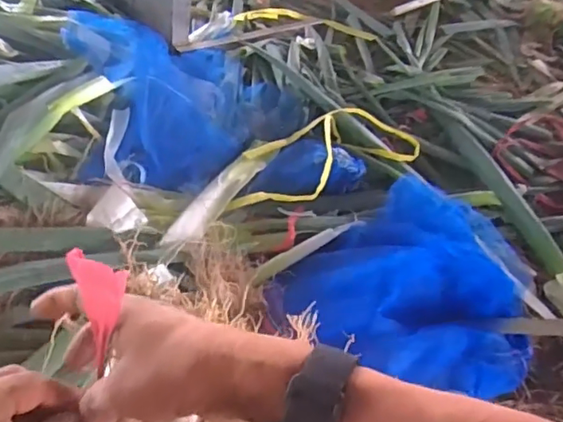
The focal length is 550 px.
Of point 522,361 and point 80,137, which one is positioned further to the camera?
point 80,137

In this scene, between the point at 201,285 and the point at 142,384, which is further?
the point at 201,285

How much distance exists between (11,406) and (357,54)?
0.985m

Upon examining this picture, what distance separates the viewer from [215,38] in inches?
40.93

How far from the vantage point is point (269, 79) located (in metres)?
0.981

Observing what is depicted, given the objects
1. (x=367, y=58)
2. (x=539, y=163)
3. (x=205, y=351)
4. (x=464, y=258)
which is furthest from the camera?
(x=367, y=58)

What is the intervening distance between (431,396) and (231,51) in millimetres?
873

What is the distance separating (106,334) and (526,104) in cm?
96.3

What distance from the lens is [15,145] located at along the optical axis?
734 mm

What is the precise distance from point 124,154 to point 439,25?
75.7cm

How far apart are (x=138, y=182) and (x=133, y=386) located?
1.774ft

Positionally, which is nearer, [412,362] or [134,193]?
[412,362]

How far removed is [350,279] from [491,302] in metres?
0.208

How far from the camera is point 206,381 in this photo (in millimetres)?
276

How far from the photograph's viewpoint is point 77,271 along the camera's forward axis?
29.6 centimetres

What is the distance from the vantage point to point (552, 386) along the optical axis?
2.411ft

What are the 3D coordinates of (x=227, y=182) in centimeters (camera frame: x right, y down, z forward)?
(-7.9, -4.1, 81.1)

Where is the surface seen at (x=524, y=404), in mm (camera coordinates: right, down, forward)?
(315, 251, 710)

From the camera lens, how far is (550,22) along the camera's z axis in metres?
1.181

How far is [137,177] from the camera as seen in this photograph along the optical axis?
2.596ft

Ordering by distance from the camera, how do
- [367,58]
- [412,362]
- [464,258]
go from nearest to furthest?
[412,362]
[464,258]
[367,58]

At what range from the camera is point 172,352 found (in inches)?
11.04

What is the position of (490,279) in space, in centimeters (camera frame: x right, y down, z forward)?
(28.8, 9.5, 75.5)
